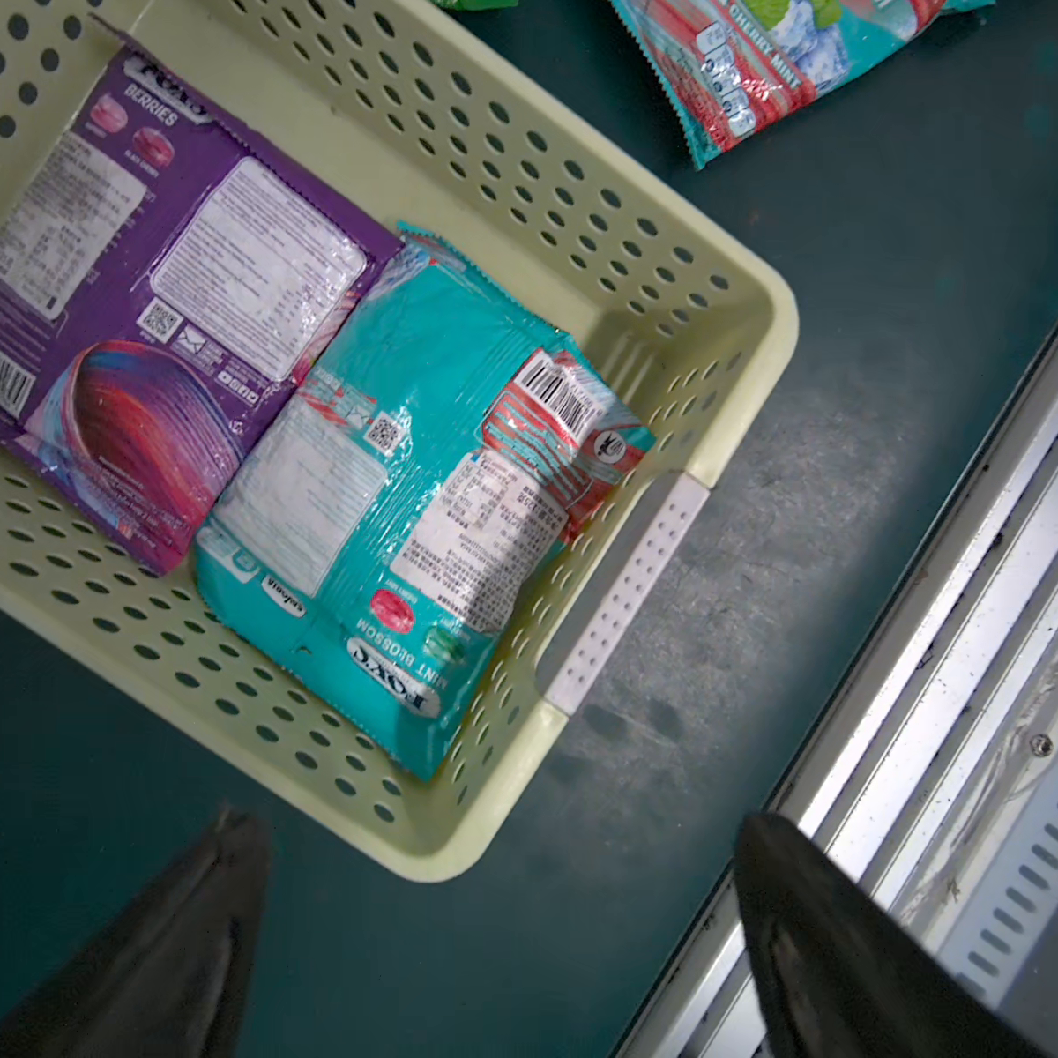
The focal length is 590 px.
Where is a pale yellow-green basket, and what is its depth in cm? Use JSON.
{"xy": [373, 90], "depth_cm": 22.2}
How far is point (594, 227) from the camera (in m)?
0.21
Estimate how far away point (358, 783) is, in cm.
19.3
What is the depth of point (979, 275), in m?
0.28
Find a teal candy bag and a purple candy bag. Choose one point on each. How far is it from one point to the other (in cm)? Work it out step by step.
Teal candy bag: pixel (450, 446), depth ≈ 22.3 cm
Purple candy bag: pixel (179, 266), depth ≈ 22.3 cm
Offset across the image ≈ 12.0 cm
Depth offset = 22.3 - 22.3 = 0.0 cm
Straight-line distance = sqrt(offset across the image^2 + depth offset^2) = sqrt(12.0^2 + 0.0^2) = 12.0 cm
